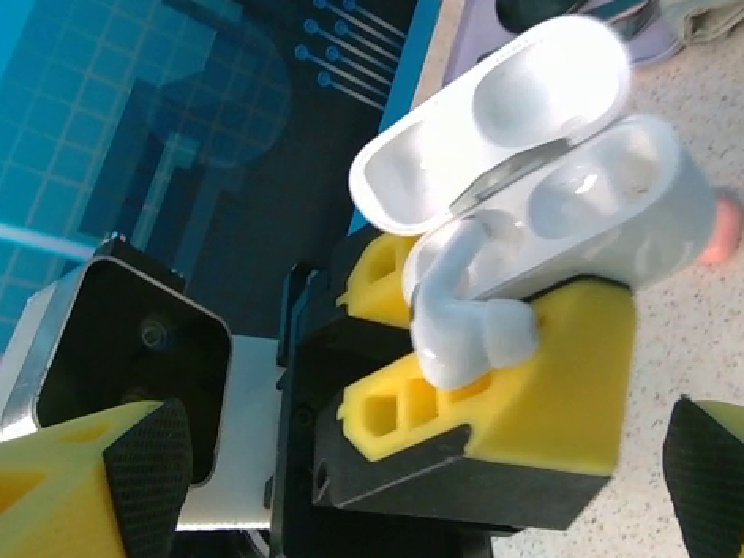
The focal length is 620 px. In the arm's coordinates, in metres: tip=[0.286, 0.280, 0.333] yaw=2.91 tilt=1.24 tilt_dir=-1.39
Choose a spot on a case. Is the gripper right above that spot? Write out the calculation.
Case: pixel (604, 204)
Going straight down, the gripper lands at: (547, 456)
Offset right in the image ≈ 0.025 m
Offset up in the image ≈ 0.037 m
Image right, in the arm's axes = (cos(yaw), sin(yaw)) = (cos(2.91), sin(2.91)) = (-0.973, 0.230)
Image up, in the arm's axes = (-sin(yaw), cos(yaw)) = (-0.230, -0.973)
Move = offset right × image right + offset up × image up = 0.025 × (-0.973, 0.230) + 0.037 × (-0.230, -0.973) = (-0.033, -0.030) m
New position = tip + move = (0.286, 0.280) + (-0.033, -0.030) = (0.253, 0.250) m
Distance to move = √((-0.033)² + (-0.030)²) = 0.045 m
Lined up (within 0.02 m)? 0.045 ≥ 0.02, so no
